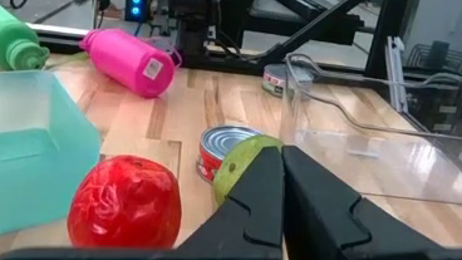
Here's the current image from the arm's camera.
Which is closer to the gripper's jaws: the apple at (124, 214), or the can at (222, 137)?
the apple
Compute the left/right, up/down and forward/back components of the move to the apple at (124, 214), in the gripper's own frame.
left 9.0 cm / down 11.3 cm / forward 12.8 cm
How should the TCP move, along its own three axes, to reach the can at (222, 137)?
left 3.5 cm / down 14.4 cm / forward 30.4 cm
